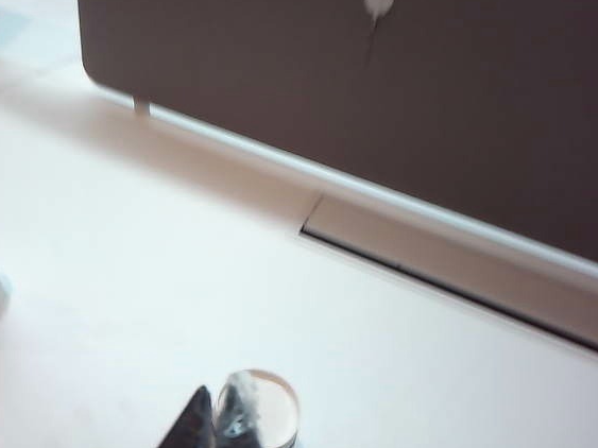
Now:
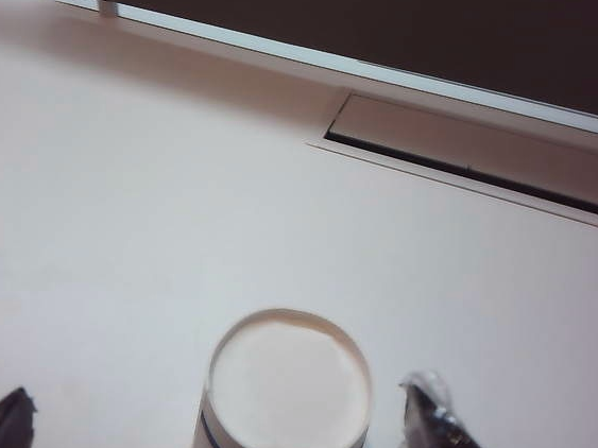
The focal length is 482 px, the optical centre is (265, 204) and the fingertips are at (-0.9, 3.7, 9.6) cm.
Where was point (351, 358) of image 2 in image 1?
[291, 398]
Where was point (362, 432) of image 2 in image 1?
[293, 434]
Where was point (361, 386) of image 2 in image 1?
[294, 413]
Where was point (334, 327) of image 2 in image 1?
[284, 381]
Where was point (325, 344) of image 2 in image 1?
[279, 390]
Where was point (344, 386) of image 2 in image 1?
[286, 412]
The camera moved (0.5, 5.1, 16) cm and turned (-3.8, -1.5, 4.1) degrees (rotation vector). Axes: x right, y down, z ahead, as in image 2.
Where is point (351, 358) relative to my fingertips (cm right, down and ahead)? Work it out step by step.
Match in image 1: (291, 398)
Lens distortion: small
With the camera's turn undone = (291, 398) rotated by (3.8, 1.5, -4.1) degrees = (315, 359)
Parallax in x = 315 − 351 = -36 px
Pixels from centre = 315 − 265 = 50 px
Depth = (focal length × move right − pixels from centre × move ahead) / parallax = (482 × 0.5 − 50 × 16) / (-36) = (241 − 800) / (-36) = -559 / (-36) = 15.5 cm
Right of the camera = (x − centre x) × depth / focal length = (351 − 265) × 15.5 / 482 = 2.8 cm
Down from the camera = (y − centre y) × depth / focal length = (358 − 204) × 15.5 / 482 = 5.0 cm
From the fingertips = (right, down, depth) − fingertips = (2.8, 5.0, 15.5) − (-0.9, 3.7, 9.6) = (3.7, 1.3, 5.9) cm
If I closed now, would that point be between the fingertips? no
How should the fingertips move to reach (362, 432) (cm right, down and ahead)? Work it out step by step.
Match in image 1: (293, 434)
Lens distortion: small
With the camera's turn undone = (293, 434) rotated by (3.8, 1.5, -4.1) degrees = (320, 393)
Parallax in x = 320 − 362 = -42 px
Pixels from centre = 320 − 265 = 55 px
Depth = (focal length × move right − pixels from centre × move ahead) / parallax = (482 × 0.5 − 55 × 16) / (-42) = (241 − 880) / (-42) = -639 / (-42) = 15.2 cm
Right of the camera = (x − centre x) × depth / focal length = (362 − 265) × 15.2 / 482 = 3.1 cm
Down from the camera = (y − centre y) × depth / focal length = (432 − 204) × 15.2 / 482 = 7.2 cm
From the fingertips = (right, down, depth) − fingertips = (3.1, 7.2, 15.2) − (-0.9, 3.7, 9.6) = (4.0, 3.5, 5.6) cm
If I closed now, would that point be between the fingertips? no
